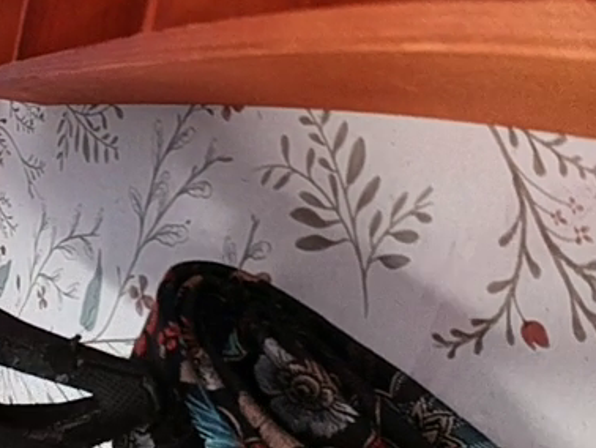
does point 458,346 sit closer to the lens than point 122,297 does yep
Determine whether point 317,57 is positioned farther from the camera than point 119,333. nope
From this vantage point, how far off is point 147,412? Answer in a sentence. The estimated depth of point 147,412 from the camera is 0.109m.
From the camera, how far is point 92,414? Answer in a sentence. The distance from the camera to point 92,414 comes out to 0.113m.
